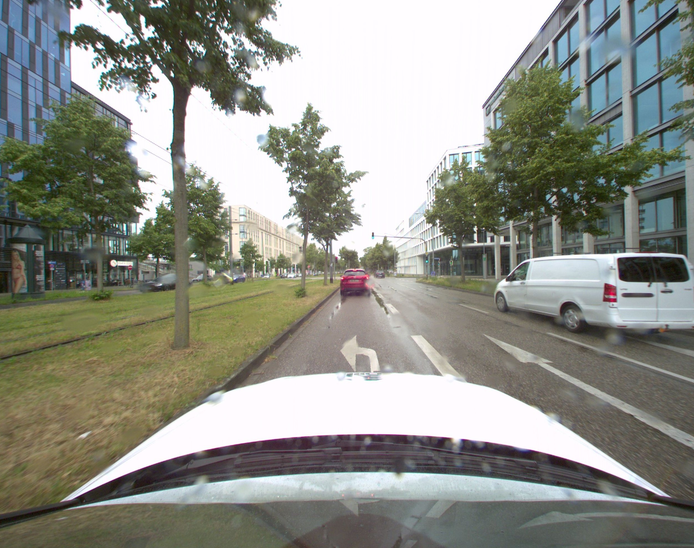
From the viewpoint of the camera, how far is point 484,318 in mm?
7994

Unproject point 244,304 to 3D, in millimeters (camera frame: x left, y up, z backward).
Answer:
(4576, -1332, -12256)

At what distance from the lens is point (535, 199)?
1398 cm

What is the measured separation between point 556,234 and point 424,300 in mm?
22749

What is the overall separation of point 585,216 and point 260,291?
62.9ft

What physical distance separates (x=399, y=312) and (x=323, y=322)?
2937 mm

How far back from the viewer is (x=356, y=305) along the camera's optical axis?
11.7 metres

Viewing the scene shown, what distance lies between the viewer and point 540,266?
7.43 m

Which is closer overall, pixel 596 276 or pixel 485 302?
pixel 596 276

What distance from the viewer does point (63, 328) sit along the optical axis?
299 inches

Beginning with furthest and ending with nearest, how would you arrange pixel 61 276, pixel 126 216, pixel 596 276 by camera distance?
pixel 61 276 → pixel 126 216 → pixel 596 276

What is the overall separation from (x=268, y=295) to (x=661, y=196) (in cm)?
2961

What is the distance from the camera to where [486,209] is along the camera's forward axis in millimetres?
15988

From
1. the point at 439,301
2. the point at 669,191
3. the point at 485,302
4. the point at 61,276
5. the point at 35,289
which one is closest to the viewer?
the point at 485,302

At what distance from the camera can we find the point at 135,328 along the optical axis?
23.6 ft

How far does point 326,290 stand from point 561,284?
13.6 meters

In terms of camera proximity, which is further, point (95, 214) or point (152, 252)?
point (152, 252)

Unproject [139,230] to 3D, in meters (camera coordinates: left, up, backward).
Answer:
(26.31, 5.47, -35.18)

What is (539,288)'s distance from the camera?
24.1 feet

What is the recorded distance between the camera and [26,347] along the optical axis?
5477mm

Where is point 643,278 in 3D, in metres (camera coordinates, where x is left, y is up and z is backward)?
(-5.46, -0.08, -4.78)

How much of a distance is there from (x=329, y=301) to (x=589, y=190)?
509 inches

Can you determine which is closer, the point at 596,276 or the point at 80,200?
the point at 596,276
